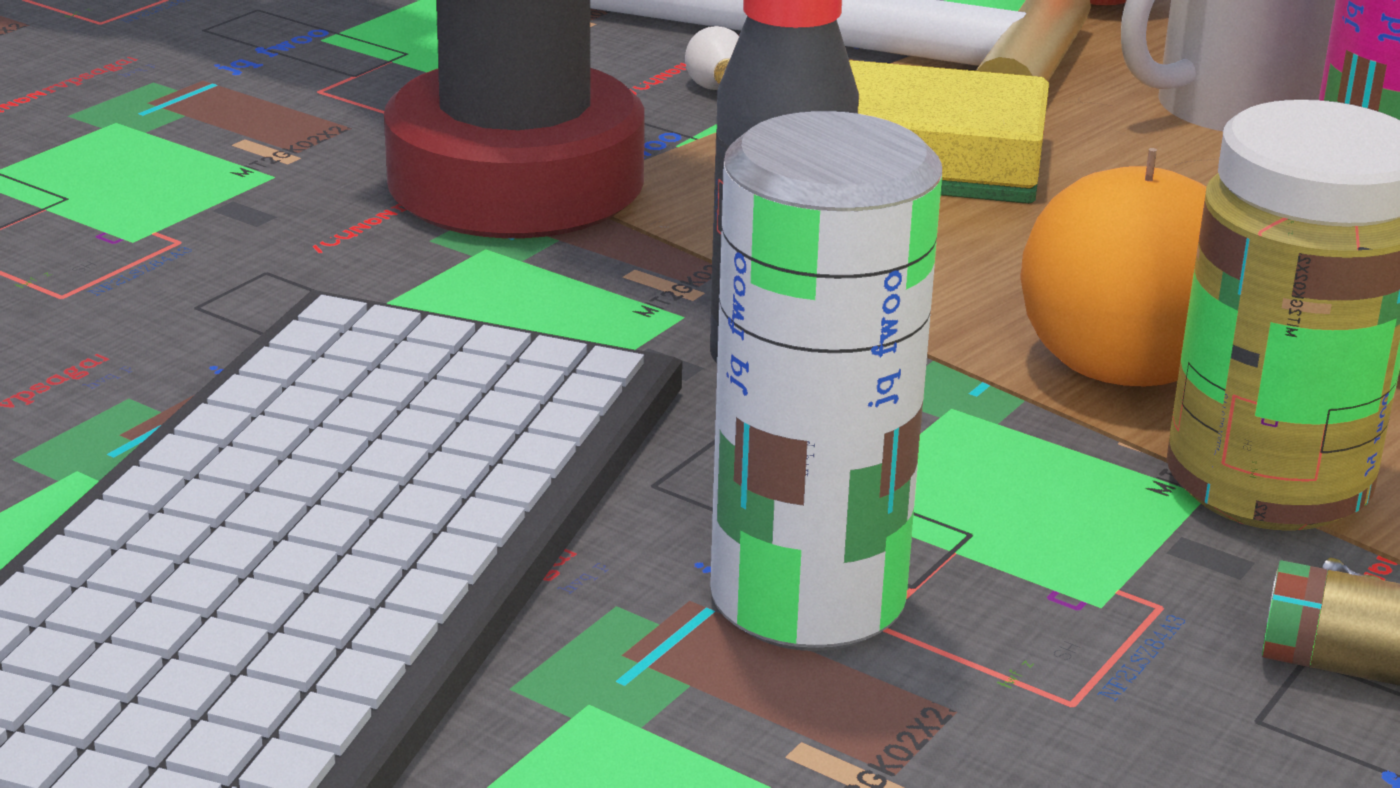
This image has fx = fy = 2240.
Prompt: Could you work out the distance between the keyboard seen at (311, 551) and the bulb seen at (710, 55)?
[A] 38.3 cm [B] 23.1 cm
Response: A

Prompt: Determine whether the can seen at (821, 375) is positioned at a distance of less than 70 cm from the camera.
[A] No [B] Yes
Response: B

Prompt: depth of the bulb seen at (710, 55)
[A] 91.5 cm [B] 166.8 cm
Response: A

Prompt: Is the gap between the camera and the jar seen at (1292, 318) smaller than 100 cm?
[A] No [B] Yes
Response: B

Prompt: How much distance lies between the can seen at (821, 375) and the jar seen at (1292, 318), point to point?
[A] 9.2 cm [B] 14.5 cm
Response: B

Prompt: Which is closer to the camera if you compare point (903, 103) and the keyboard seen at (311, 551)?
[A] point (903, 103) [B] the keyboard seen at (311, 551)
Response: B

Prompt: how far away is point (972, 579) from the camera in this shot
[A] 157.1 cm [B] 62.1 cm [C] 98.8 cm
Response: B

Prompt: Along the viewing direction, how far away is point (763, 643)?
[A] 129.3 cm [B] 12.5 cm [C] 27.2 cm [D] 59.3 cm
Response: D

